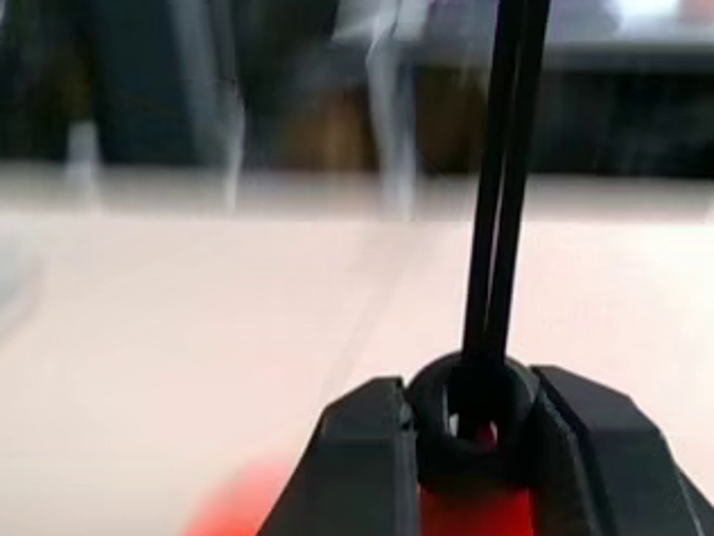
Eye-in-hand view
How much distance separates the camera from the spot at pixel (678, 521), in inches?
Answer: Its depth is about 2.7 in.
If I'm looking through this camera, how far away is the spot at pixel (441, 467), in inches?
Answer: Depth: 3.6 in.
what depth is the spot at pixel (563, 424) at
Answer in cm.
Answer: The camera is 8.4 cm from the spot at pixel (563, 424).
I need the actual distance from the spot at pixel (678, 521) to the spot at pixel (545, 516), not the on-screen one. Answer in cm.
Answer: They're about 1.8 cm apart.
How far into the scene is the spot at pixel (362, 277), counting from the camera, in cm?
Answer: Its depth is about 52.6 cm.
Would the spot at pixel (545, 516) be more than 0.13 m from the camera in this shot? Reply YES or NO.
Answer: NO
